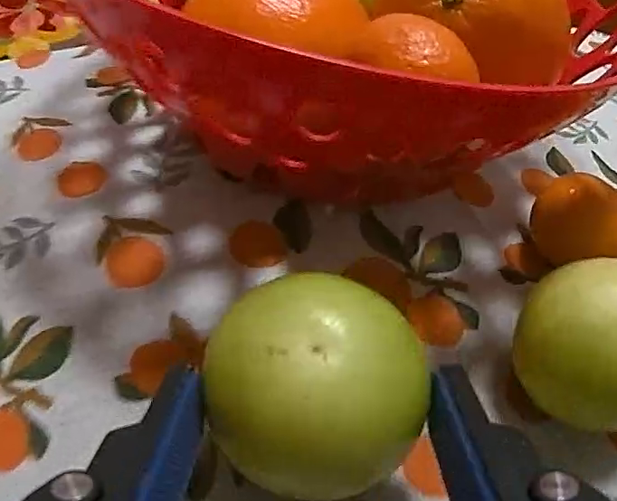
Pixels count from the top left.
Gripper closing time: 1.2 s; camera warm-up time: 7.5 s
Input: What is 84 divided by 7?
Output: 84 divided by 7 is 12.
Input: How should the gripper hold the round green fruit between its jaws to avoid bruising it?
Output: Gently but securely
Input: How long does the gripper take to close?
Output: The gripper takes 1.2 s to close.
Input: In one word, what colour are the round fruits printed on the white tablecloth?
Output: Orange
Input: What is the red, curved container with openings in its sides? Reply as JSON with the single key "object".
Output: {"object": "basket"}
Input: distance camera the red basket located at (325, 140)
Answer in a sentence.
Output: The estimated depth of the red basket located at (325, 140) from the camera is 5.5 in.
